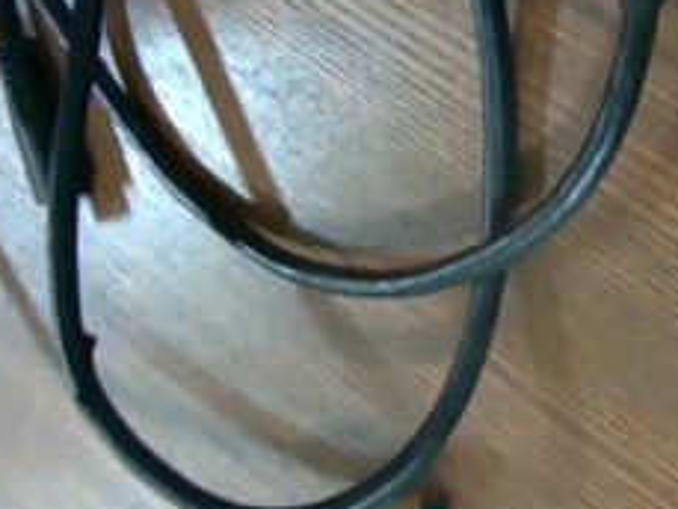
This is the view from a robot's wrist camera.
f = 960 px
Let me know the depth of the spot at pixel (362,152). Measure in centimetres.
Answer: approximately 19.4 centimetres
Let me know the depth of the spot at pixel (276,19). Measure in centimetres.
Answer: approximately 20.0 centimetres
Let me know the depth of the spot at pixel (389,347). Measure in centimetres.
Answer: approximately 20.2 centimetres
